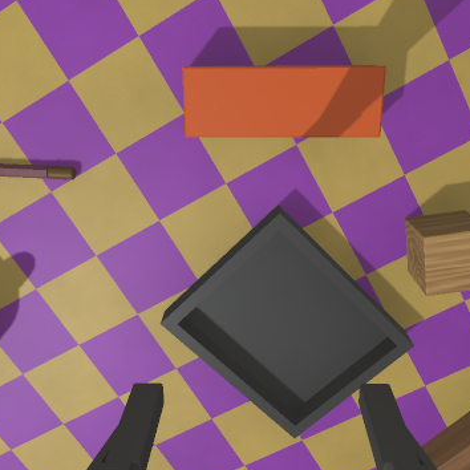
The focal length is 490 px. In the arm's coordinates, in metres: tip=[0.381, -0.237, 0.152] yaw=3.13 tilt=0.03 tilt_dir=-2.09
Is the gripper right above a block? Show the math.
Block: pixel (283, 101)
Going straight down, the gripper lands at: (257, 251)
Error right in the image: about 0.013 m
Error up in the image: about 0.087 m
Image right, in the arm's axes = (cos(yaw), sin(yaw)) = (cos(3.13), sin(3.13)) = (-1.000, 0.012)
Image up, in the arm's axes = (-sin(yaw), cos(yaw)) = (-0.012, -1.000)
Move = error right * image right + error up * image up = 0.013 * (-1.000, 0.012) + 0.087 * (-0.012, -1.000) = (-0.014, -0.087) m
Target = tip + move = (0.381, -0.237) + (-0.014, -0.087) = (0.367, -0.324) m
Distance to move = sqrt((-0.014)^2 + (-0.087)^2) = 0.088 m
Lined up (within 0.02 m)? 0.088 >= 0.02, so no
